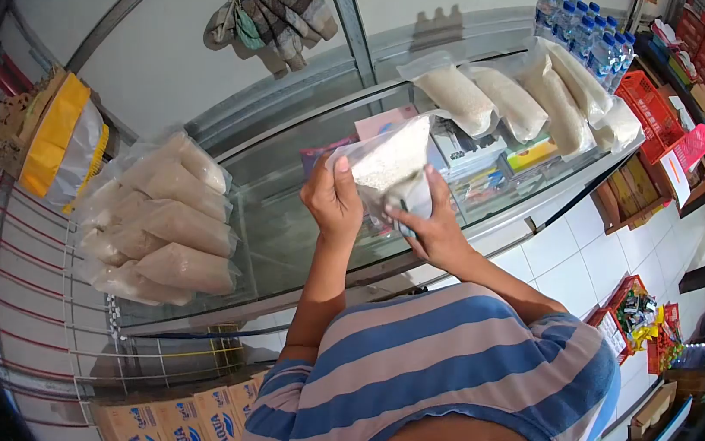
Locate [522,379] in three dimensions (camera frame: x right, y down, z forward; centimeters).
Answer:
(15.0, 15.0, 17.2)

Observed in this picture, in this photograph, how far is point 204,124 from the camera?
3.611ft

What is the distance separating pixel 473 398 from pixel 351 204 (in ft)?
0.805

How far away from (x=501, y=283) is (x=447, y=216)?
151 mm

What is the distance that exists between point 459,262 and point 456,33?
1.161 meters

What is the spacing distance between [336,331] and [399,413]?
0.154m

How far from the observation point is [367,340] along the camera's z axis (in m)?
0.289

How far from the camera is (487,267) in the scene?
15.45 inches

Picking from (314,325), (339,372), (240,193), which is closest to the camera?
(339,372)

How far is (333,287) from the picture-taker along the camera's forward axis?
383mm

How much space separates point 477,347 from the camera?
0.733ft

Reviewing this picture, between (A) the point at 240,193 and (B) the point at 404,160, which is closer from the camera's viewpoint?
(B) the point at 404,160

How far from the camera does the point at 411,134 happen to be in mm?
308

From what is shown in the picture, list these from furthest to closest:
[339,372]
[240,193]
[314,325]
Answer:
[240,193] > [314,325] > [339,372]

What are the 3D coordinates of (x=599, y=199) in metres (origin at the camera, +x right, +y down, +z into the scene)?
(1.576, -0.084, 1.144)

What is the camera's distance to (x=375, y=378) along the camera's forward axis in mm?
231

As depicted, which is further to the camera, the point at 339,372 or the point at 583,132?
the point at 583,132

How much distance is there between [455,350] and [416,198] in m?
0.195

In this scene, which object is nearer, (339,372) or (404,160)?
(339,372)

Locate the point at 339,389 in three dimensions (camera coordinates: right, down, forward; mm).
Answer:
(-15, 176, 236)

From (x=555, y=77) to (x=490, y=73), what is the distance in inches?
6.44

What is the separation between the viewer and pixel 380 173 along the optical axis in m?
0.317

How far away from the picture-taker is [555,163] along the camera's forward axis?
53.8cm
